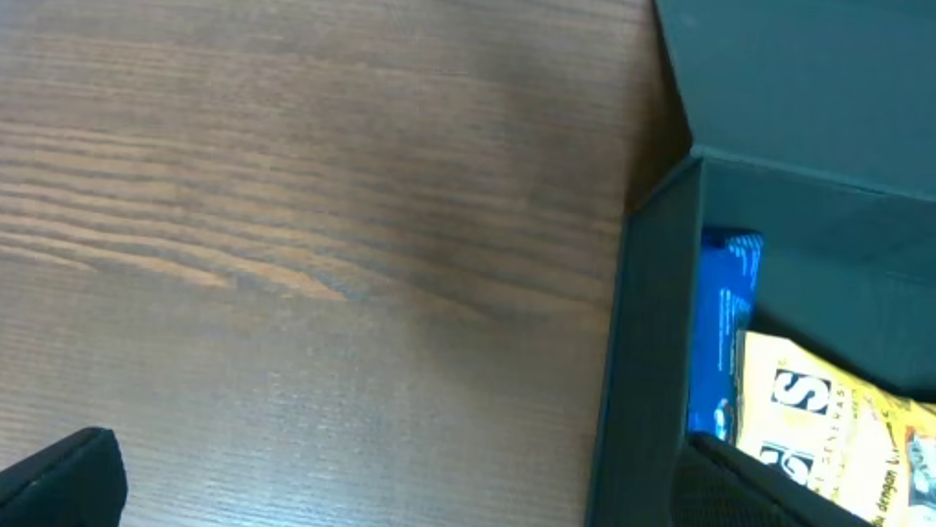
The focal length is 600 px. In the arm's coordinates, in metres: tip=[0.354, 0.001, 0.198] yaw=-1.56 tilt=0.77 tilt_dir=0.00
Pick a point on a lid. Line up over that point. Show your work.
Lid: pixel (817, 8)
Going straight down, the gripper lands at: (385, 450)
Error right in the image ≈ 0.261 m
Error up in the image ≈ 0.257 m
Image right, in the arm's axes = (cos(yaw), sin(yaw)) = (cos(-1.56), sin(-1.56)) = (0.011, -1.000)
Image up, in the arm's axes = (-sin(yaw), cos(yaw)) = (1.000, 0.011)
Move = error right × image right + error up × image up = 0.261 × (0.011, -1.000) + 0.257 × (1.000, 0.011) = (0.260, -0.258) m
Goal = tip + move = (0.354, 0.001) + (0.260, -0.258) = (0.614, -0.257) m
Distance to move = √(0.260² + (-0.258)²) = 0.366 m
Lined up before moving (within 0.02 m)? 0.366 ≥ 0.02, so no
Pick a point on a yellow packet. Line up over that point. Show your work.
Yellow packet: pixel (874, 448)
Going straight down, the gripper lands at: (385, 450)
Error right in the image ≈ 0.204 m
Error up in the image ≈ 0.002 m
Image right, in the arm's axes = (cos(yaw), sin(yaw)) = (cos(-1.56), sin(-1.56)) = (0.011, -1.000)
Image up, in the arm's axes = (-sin(yaw), cos(yaw)) = (1.000, 0.011)
Move = error right × image right + error up × image up = 0.204 × (0.011, -1.000) + 0.002 × (1.000, 0.011) = (0.004, -0.204) m
Goal = tip + move = (0.354, 0.001) + (0.004, -0.204) = (0.358, -0.203) m
Distance to move = √(0.004² + (-0.204)²) = 0.204 m
Lined up before moving (within 0.02 m)? 0.204 ≥ 0.02, so no
